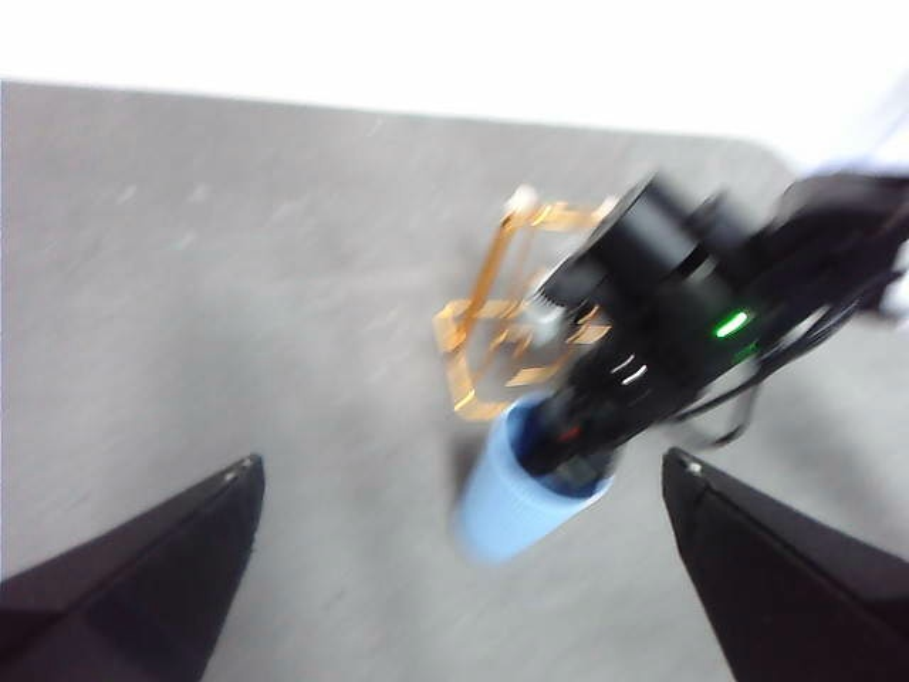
the cup at <513, 499> above/below tool axis (wrist cam): 15.0 centimetres down
required lateral move for the cup at <513, 499>: right
tool tip to the cup at <513, 499> along axis: 21.1 centimetres
